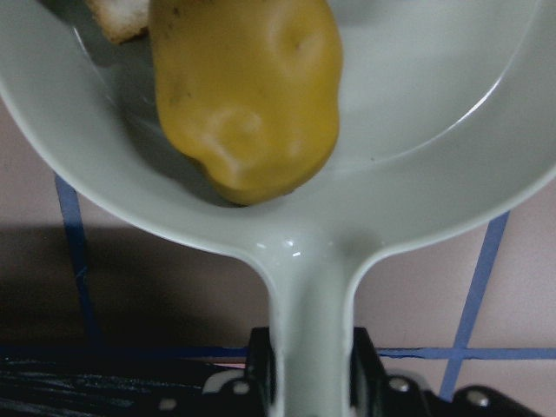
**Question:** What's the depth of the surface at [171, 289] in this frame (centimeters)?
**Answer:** 24.3 cm.

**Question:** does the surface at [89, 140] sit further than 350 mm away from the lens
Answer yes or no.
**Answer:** No.

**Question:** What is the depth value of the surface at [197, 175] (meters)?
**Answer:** 0.167 m.

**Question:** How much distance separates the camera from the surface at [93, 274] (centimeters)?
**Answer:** 23.7 cm.

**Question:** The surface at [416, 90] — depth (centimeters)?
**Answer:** 18.3 cm.

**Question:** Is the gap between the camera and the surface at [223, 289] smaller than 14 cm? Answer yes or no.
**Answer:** No.

